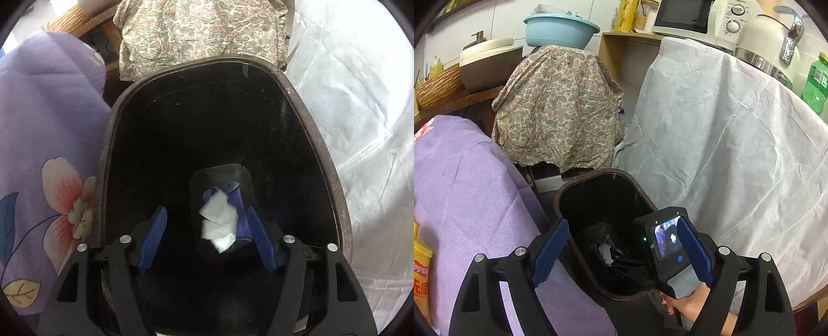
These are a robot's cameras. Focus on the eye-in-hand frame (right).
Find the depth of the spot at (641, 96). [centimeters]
Estimated at 49.3 centimeters.
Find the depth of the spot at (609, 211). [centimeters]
Estimated at 56.5 centimeters.
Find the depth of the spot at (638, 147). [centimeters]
Estimated at 53.2 centimeters.
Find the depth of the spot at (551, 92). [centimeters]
Estimated at 51.5 centimeters.
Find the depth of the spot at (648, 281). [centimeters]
Estimated at 17.4 centimeters.
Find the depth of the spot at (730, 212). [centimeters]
Estimated at 25.9 centimeters.
